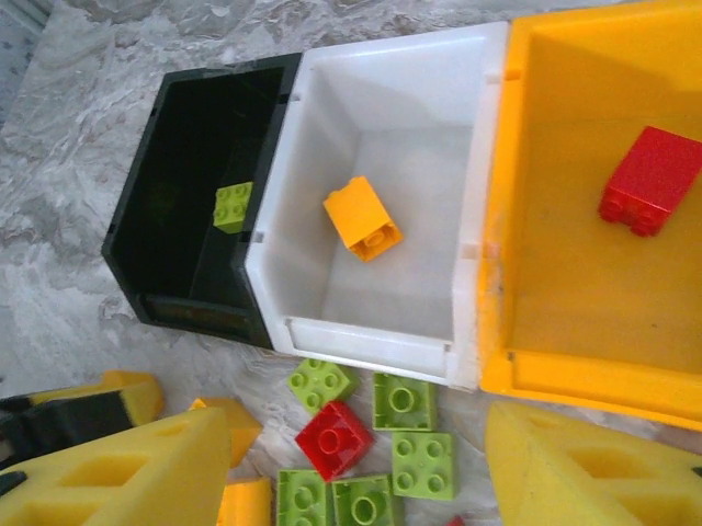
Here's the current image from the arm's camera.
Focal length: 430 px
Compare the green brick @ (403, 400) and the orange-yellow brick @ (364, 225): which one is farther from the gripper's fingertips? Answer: the orange-yellow brick
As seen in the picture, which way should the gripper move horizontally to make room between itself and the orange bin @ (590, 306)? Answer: left
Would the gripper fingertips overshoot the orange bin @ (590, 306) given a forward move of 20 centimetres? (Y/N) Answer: Y
